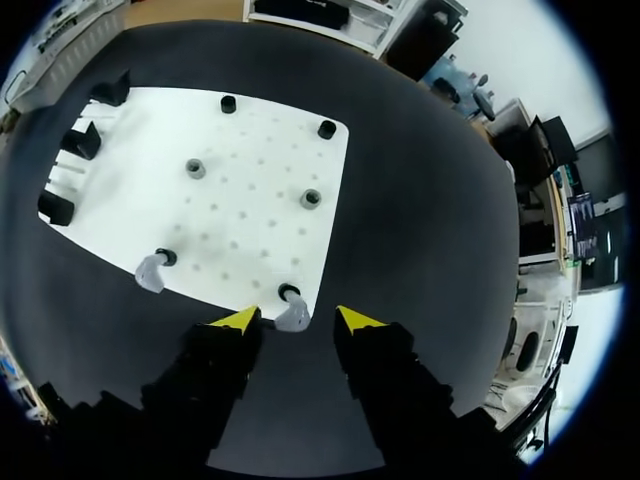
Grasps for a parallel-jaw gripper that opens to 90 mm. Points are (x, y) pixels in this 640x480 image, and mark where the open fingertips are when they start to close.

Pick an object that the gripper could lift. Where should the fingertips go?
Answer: [[258, 296], [315, 310]]

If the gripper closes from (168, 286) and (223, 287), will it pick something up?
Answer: No

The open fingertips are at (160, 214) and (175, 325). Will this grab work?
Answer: Yes

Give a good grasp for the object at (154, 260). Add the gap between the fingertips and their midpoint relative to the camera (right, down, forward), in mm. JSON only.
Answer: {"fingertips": [[158, 238], [170, 302]], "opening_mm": 40, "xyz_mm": [-87, 22, 106]}

